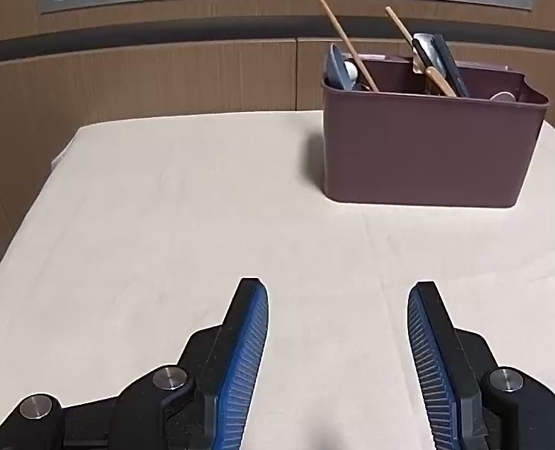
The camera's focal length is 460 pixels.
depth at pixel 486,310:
11.4 in.
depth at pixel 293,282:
12.7 in.
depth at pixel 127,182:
16.8 in.
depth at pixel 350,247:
13.8 in.
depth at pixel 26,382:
9.8 in.
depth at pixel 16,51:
18.8 in.
